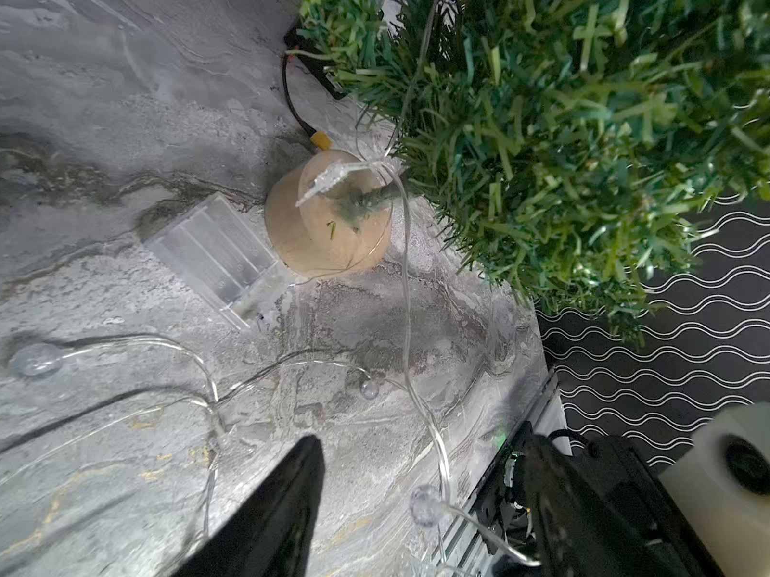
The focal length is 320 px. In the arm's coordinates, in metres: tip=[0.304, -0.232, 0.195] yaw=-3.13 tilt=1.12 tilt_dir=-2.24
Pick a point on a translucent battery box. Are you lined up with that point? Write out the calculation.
Translucent battery box: at (210, 247)
Going straight down, the gripper lands at: (194, 416)
Error right in the picture ≈ -0.016 m (as if seen from straight overhead; perspective puts the point's pixel right of the landing spot)
Error up in the picture ≈ 0.096 m
Picture right, in the arm's axes = (cos(yaw), sin(yaw)) = (cos(-3.13), sin(-3.13)) = (-1.000, -0.012)
Picture up, in the arm's axes = (-sin(yaw), cos(yaw)) = (0.012, -1.000)
Move = error right · picture right + error up · picture up = -0.016 · (-1.000, -0.012) + 0.096 · (0.012, -1.000) = (0.017, -0.096) m
New position = tip + move = (0.304, -0.232) + (0.017, -0.096) = (0.321, -0.328) m
Length of the move = √(0.017² + (-0.096)²) = 0.097 m
Lined up (within 0.02 m)? 0.097 ≥ 0.02, so no
